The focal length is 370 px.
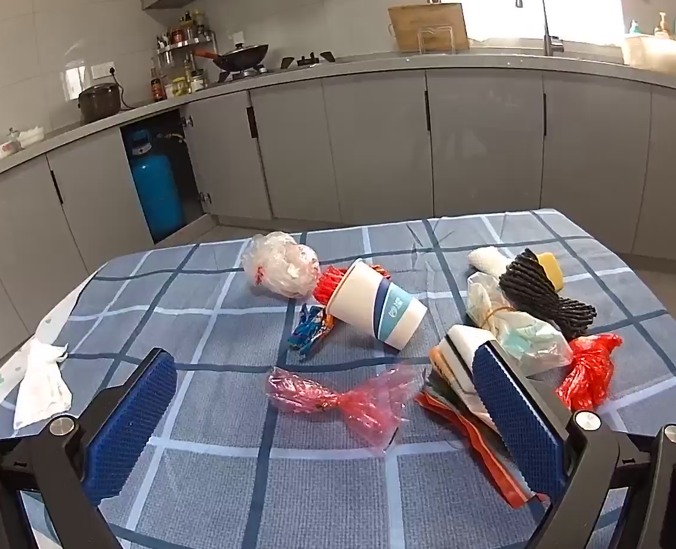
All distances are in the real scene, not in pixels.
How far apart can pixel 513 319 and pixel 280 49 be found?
2.134 metres

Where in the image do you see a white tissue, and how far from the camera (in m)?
(41, 384), 0.336 m

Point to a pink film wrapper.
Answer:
(342,398)

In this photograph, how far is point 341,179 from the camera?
5.068ft

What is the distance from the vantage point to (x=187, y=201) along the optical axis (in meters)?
2.020

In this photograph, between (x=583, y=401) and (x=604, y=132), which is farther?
(x=604, y=132)

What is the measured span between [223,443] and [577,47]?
77.38 inches

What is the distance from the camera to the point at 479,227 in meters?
0.577

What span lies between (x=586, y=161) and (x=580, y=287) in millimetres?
940

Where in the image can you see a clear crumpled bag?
(280, 263)

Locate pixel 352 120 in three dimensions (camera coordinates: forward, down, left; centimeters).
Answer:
(137.1, -61.3, -6.3)

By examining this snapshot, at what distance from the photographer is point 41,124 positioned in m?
1.371

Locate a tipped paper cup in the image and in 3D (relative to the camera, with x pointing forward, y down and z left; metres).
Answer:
[375, 302], at (0.354, 0.028, -0.037)

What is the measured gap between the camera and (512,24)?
4.230 feet

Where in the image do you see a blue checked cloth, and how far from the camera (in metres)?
(230,495), 0.249 metres

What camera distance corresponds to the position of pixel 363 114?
134.0cm

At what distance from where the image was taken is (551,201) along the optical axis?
1184 mm

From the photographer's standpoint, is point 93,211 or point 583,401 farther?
point 93,211

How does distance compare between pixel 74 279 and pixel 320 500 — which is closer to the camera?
pixel 320 500

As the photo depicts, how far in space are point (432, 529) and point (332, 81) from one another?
146.0 cm

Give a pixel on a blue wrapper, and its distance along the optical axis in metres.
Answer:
[307,334], 0.390 metres

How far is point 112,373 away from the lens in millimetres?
371

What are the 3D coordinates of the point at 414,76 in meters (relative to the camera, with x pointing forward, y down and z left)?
(1.167, -0.712, -0.286)
